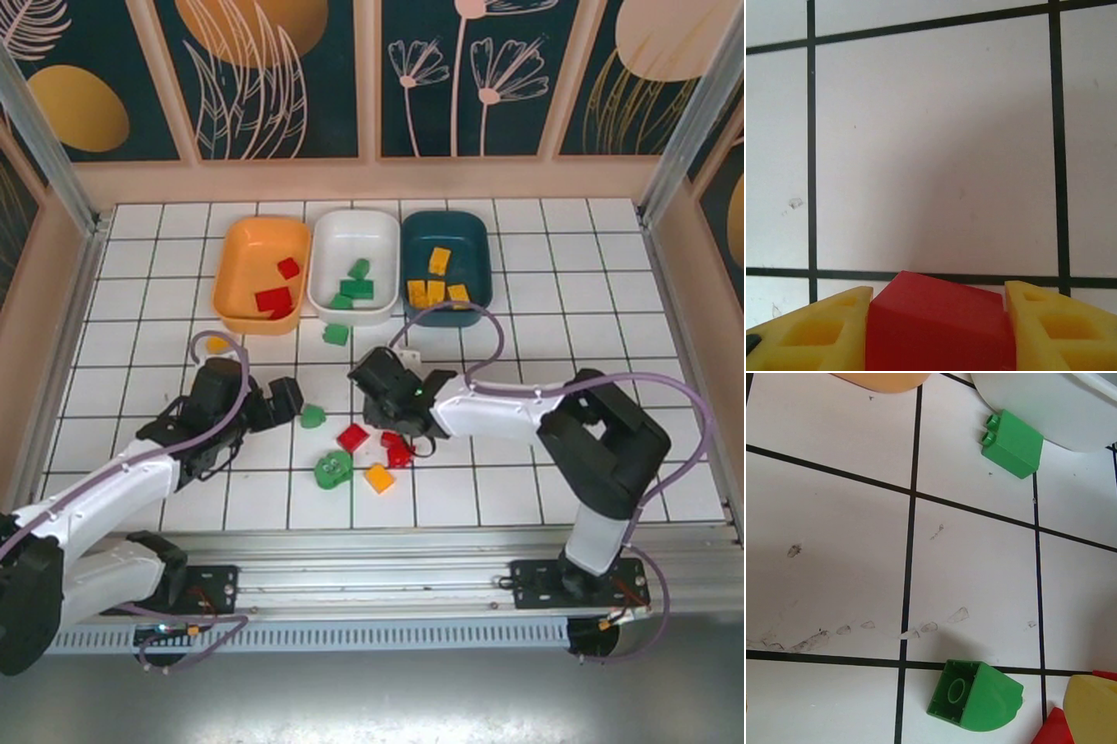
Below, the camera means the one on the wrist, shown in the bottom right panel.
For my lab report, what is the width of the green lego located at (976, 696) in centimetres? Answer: 4.2
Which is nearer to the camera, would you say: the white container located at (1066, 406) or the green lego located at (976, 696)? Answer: green lego
